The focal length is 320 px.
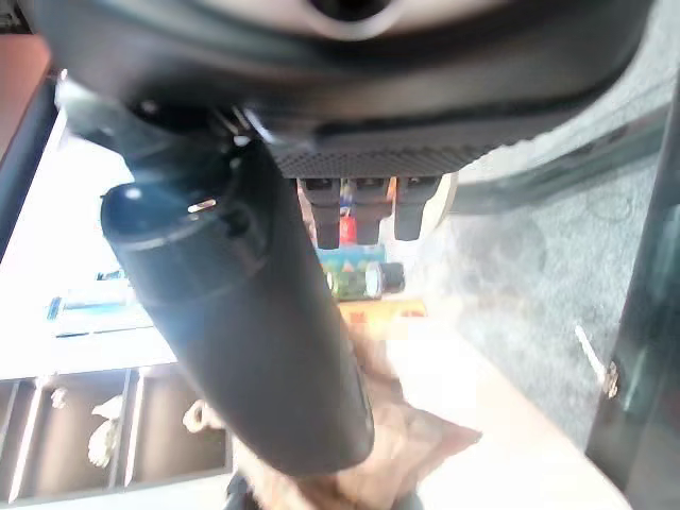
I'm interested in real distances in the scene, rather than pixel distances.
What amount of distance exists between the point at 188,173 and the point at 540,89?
0.057 meters

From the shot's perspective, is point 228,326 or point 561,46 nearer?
point 561,46

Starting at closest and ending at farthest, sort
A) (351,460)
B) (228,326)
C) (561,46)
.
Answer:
(561,46) → (228,326) → (351,460)

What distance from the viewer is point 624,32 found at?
0.042m

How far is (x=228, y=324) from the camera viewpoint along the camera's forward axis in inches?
2.51

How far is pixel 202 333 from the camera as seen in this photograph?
64 mm

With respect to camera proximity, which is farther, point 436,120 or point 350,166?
point 350,166

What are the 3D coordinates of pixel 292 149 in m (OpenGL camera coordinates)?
(-0.010, 0.023, -0.063)

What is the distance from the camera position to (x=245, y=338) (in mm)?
67

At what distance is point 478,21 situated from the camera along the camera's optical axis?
4.0 cm

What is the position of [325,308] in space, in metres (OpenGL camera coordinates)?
(-0.004, -0.011, -0.080)

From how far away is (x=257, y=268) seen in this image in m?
0.061

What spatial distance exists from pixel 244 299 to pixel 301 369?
25 mm

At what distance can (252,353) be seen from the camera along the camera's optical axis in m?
0.069

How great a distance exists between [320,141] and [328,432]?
7.6cm

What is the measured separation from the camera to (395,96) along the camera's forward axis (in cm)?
4.7

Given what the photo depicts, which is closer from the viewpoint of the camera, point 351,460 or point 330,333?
point 330,333

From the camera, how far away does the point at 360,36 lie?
4.1cm

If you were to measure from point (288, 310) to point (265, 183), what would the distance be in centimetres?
2.7

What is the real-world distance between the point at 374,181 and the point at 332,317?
0.052 m

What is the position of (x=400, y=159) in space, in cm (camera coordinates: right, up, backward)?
(1.3, 2.4, -7.2)

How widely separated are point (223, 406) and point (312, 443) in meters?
0.029

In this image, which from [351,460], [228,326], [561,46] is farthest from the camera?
[351,460]
